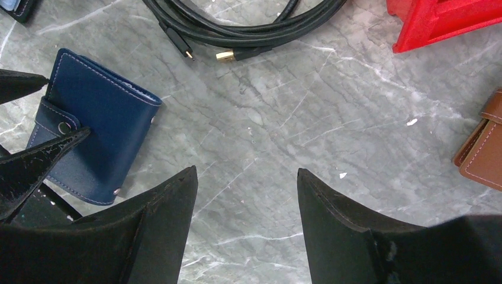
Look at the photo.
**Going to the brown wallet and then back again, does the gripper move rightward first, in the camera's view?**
yes

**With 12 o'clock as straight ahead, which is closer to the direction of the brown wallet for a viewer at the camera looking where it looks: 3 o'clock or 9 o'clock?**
3 o'clock

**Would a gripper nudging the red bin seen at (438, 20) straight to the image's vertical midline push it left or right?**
left

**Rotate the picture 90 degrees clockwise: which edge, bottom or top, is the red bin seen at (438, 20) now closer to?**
bottom

